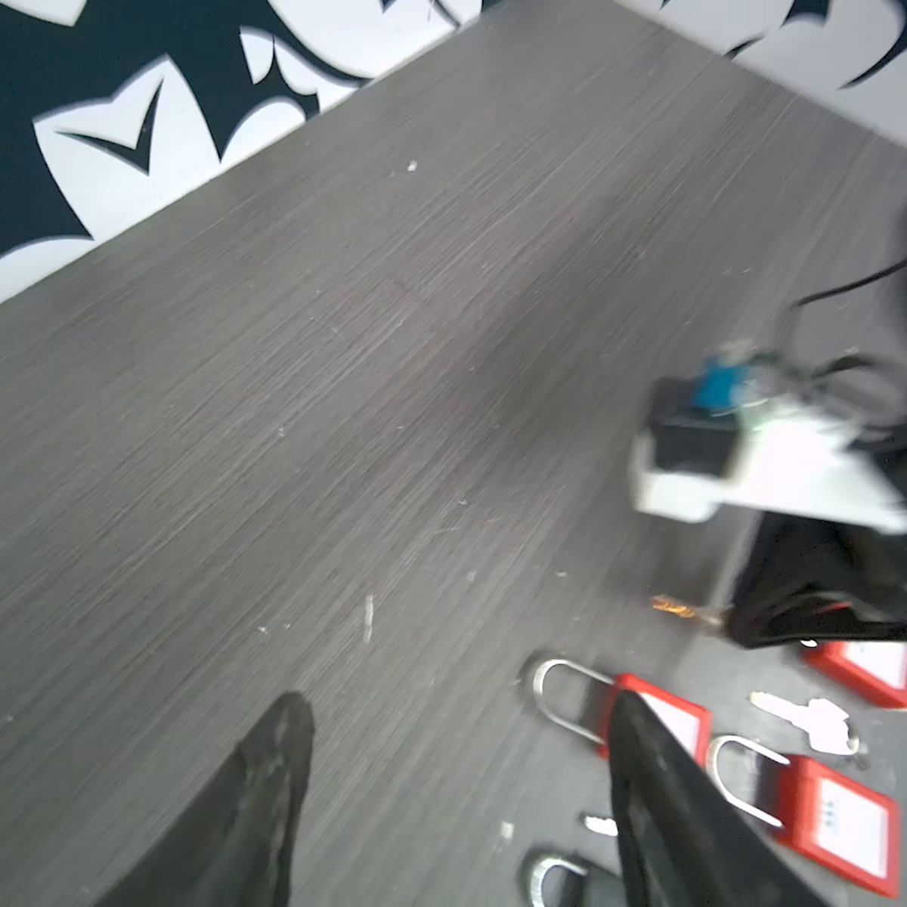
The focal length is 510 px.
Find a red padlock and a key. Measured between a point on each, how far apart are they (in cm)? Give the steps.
Red padlock: pixel (836, 820), depth: about 24.0 cm
Key: pixel (821, 719), depth: about 27.7 cm
Difference across the image: about 3.2 cm
Depth difference = 27.7 - 24.0 = 3.7 cm
Total distance = sqrt(difference across the image^2 + depth difference^2) = sqrt(3.2^2 + 3.7^2) = 4.9 cm
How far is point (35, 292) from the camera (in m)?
0.365
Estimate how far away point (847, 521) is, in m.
0.197
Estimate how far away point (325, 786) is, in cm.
24.7
